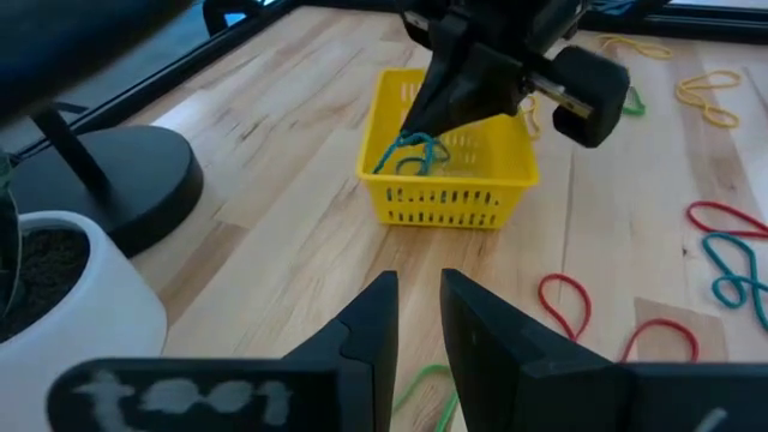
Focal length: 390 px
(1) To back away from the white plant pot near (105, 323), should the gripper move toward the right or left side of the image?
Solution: Right
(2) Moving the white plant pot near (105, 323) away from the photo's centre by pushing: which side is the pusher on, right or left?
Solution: Right
